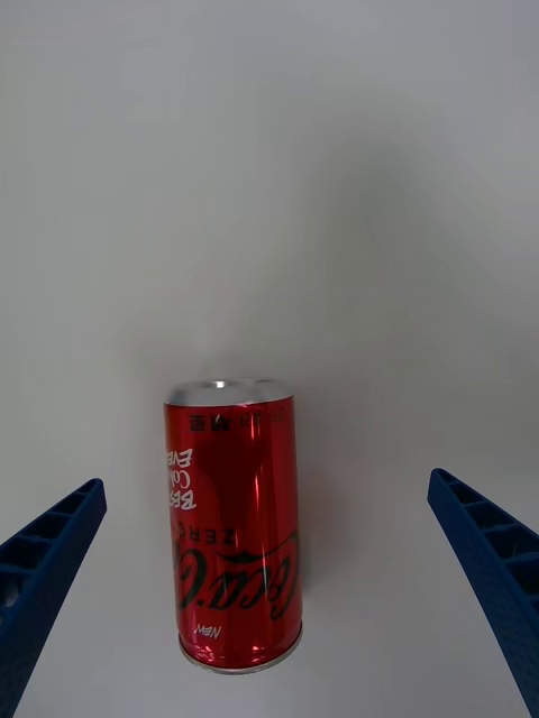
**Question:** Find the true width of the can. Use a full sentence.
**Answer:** The breadth of the can is about 5.0 centimetres.

